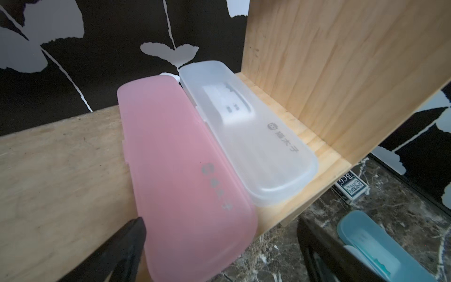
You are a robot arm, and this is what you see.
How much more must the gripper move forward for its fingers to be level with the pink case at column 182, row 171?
1.5 in
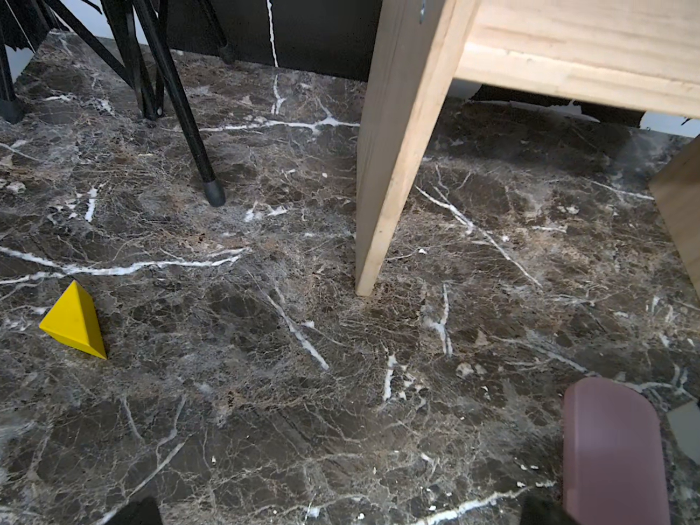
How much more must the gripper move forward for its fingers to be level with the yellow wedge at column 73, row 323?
6.7 in
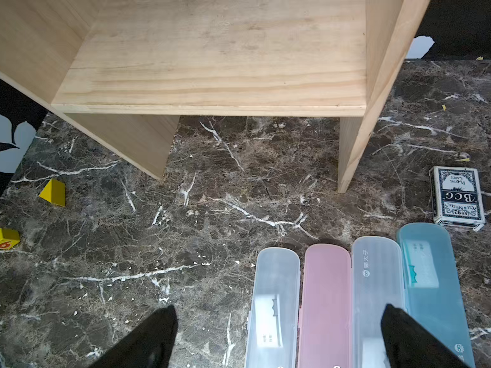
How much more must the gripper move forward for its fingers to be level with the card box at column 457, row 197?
10.0 in
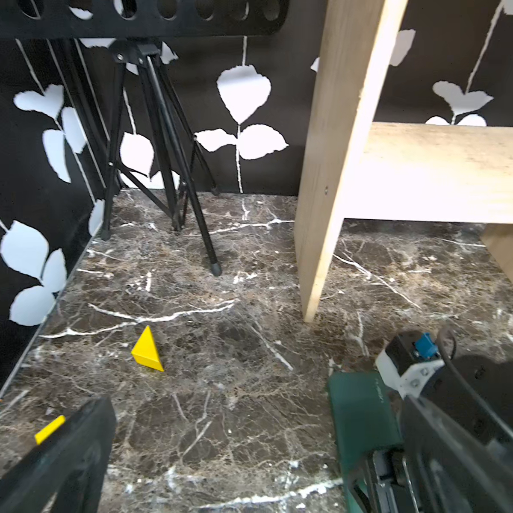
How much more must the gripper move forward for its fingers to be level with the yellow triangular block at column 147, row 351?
8.5 in
